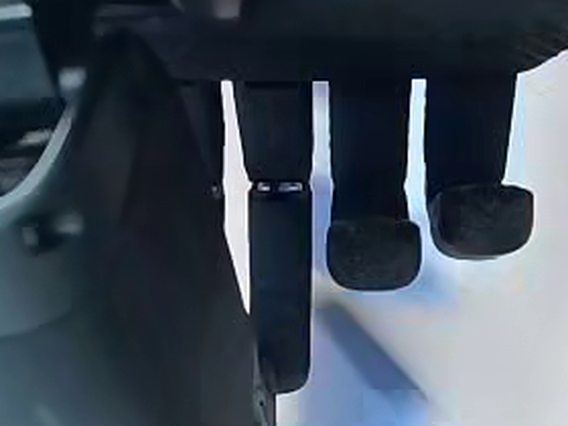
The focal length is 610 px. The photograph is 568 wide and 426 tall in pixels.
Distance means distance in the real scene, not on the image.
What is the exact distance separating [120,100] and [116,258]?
0.014 metres

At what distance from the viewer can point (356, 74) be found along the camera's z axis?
10.7 centimetres

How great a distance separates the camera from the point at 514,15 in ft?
0.208

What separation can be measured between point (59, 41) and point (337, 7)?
0.086 feet

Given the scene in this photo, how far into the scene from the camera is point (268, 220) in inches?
5.47

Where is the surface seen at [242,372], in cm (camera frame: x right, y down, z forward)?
(-0.5, 1.9, 7.3)

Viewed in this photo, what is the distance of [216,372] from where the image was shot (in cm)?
6.6

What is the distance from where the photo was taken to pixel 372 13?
6.3 centimetres

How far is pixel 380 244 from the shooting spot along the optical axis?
0.458 ft

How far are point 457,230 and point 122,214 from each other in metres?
0.095

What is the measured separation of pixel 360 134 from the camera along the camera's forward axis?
0.439 ft

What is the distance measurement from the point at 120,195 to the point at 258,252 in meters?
0.086

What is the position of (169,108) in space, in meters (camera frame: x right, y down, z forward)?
(-0.011, -0.010, 0.064)

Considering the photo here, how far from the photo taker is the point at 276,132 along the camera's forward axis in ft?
0.440

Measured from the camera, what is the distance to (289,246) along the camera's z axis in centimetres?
13.9

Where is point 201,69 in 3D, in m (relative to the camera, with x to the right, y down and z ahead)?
(-0.011, -0.020, 0.089)
